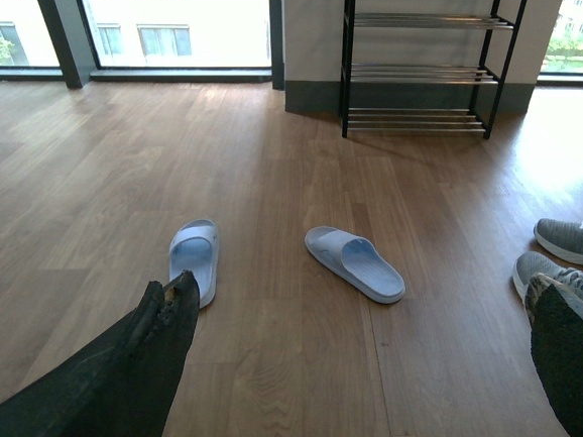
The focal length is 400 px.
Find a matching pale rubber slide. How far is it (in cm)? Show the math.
Position in the image: (350, 255)
Endpoints: (312, 229), (404, 294)
Apparent span = √((404 − 312)² + (294 − 229)²) = 113 px
Physical span ≈ 23.4 cm
Depth = focal length × physical span ÷ apparent span = 400 × 23.4 ÷ 113 = 82.8 cm
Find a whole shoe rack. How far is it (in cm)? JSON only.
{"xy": [465, 119], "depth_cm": 147.7}
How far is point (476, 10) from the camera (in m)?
1.30
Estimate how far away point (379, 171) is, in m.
1.14
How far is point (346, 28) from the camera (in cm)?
129.3
